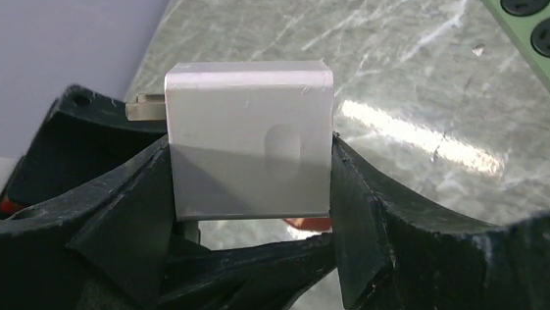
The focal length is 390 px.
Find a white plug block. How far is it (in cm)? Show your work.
Position in the image: (251, 124)
Edge pixels: (168, 142), (331, 139)
Apparent size = √((331 - 168)² + (142 - 139)²) = 163 px
Physical size ≈ 5.4 cm
Distance from the camera = focal length · physical size / apparent size = 390 · 5.4 / 163 = 12.9 cm
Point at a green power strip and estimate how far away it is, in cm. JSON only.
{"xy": [531, 9], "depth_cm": 31.8}
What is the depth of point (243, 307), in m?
0.145
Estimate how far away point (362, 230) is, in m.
0.086
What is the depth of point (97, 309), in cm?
7.7
